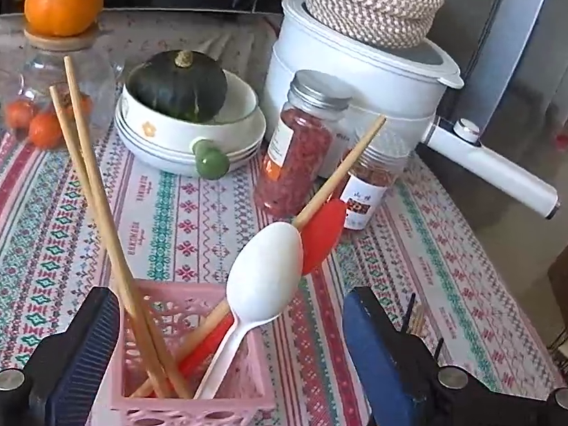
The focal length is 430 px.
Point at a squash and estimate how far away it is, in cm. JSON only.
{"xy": [182, 85], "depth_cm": 42.4}
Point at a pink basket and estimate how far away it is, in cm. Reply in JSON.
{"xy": [155, 425], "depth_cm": 19.3}
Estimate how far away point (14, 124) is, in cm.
43.4
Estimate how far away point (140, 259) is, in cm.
35.9
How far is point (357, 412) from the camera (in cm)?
28.4
